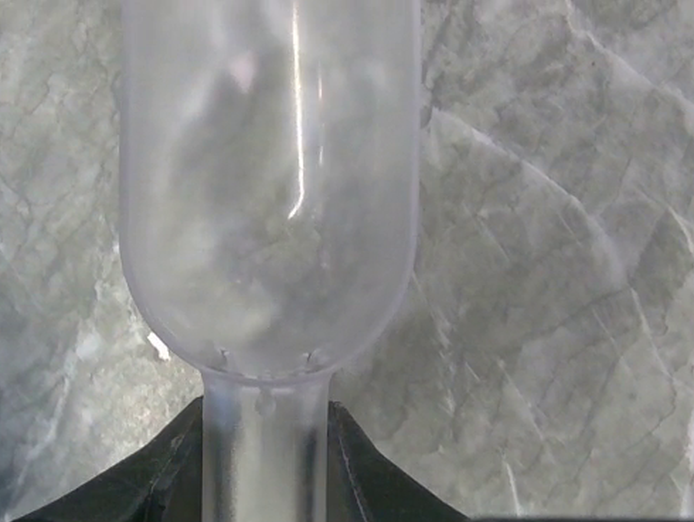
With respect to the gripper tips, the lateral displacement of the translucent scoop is 0.1 cm right.
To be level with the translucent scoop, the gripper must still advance 3.4 cm.
